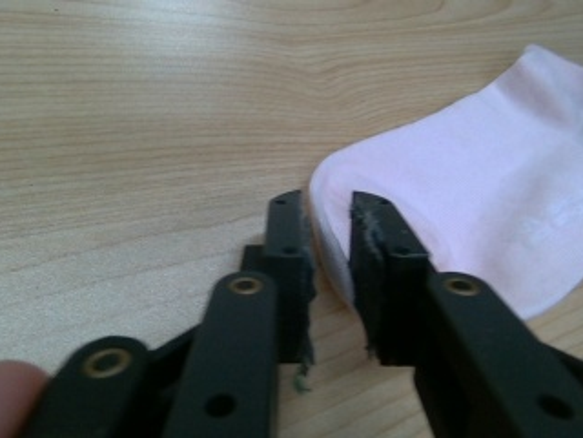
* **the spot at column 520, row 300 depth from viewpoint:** 11 centimetres
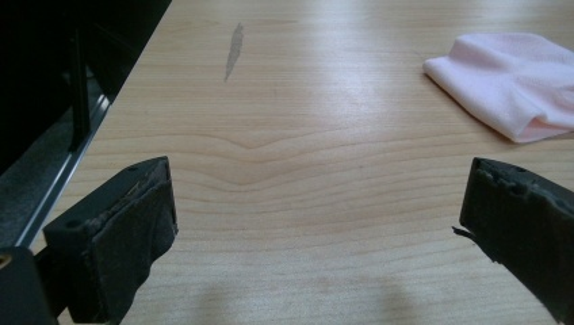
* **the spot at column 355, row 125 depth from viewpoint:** 17 centimetres
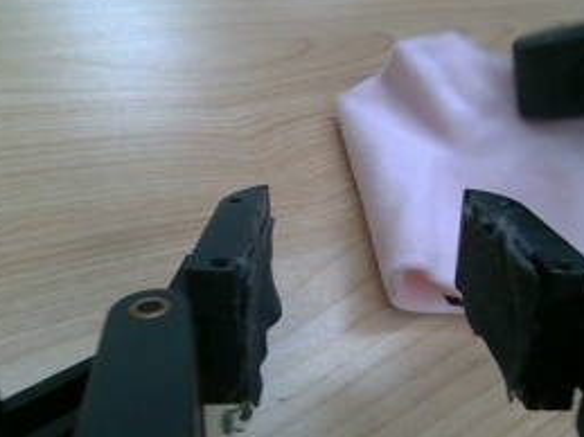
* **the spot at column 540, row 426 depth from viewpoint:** 13 centimetres
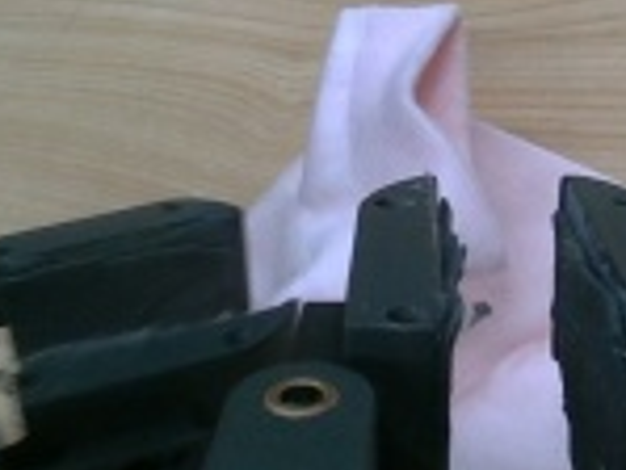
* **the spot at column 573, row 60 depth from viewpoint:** 19 centimetres
